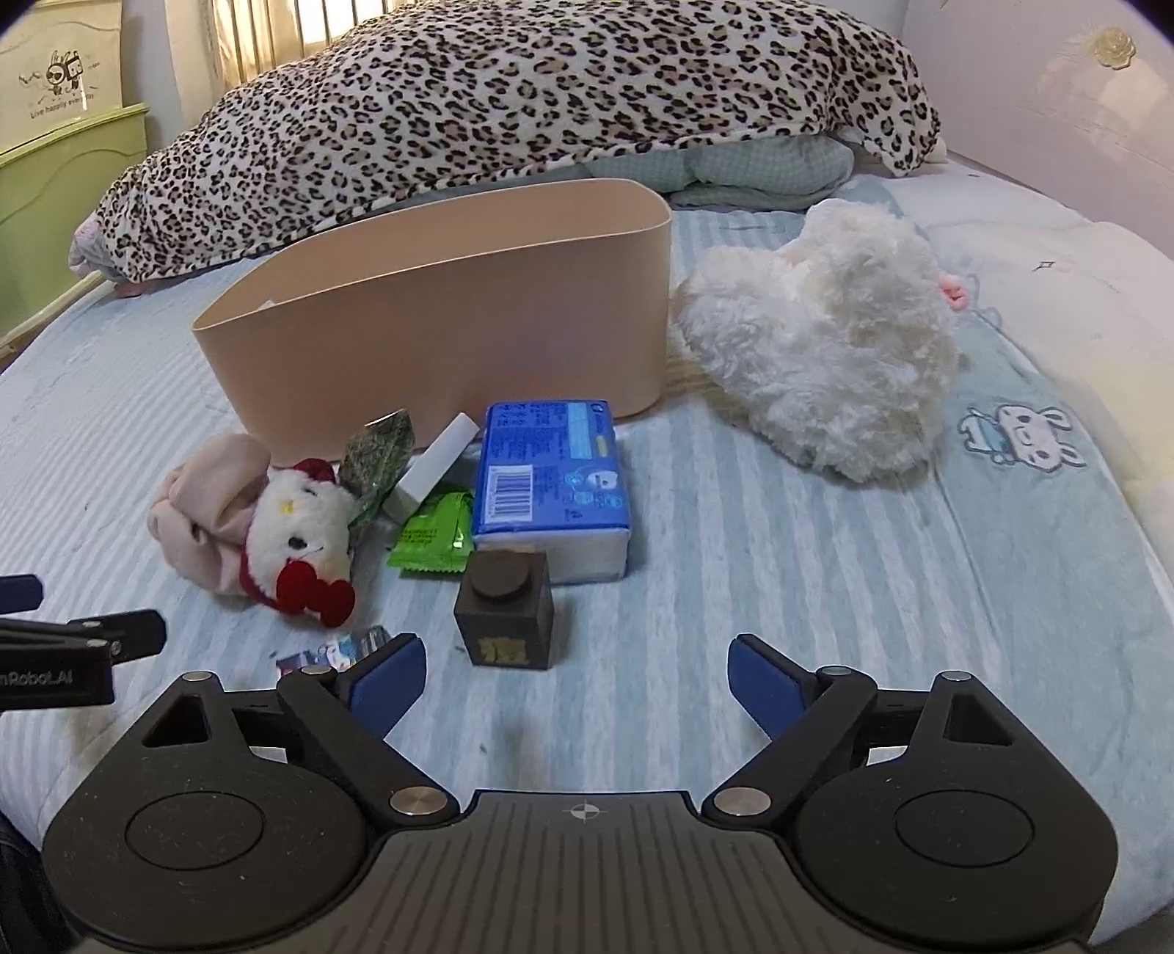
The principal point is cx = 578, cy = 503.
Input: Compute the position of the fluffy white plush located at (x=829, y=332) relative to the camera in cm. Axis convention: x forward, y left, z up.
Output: (24.5, -12.3, 9.1)
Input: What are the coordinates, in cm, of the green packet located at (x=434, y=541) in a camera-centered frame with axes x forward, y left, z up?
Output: (25.5, 7.1, -1.3)
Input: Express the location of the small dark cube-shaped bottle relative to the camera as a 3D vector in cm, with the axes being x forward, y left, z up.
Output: (20.0, 2.9, -3.5)
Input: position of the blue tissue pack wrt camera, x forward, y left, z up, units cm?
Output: (23.9, 1.3, 0.9)
